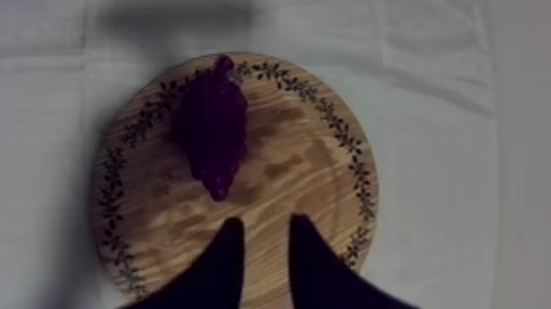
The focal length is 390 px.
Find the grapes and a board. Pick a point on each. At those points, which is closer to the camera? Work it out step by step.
Grapes: at (214, 135), depth ≈ 32.8 cm
Board: at (305, 180), depth ≈ 40.7 cm
Comparison: 32.8 < 40.7
Answer: grapes
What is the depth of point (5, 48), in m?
0.303
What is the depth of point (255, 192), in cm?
39.0
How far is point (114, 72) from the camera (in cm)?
34.3
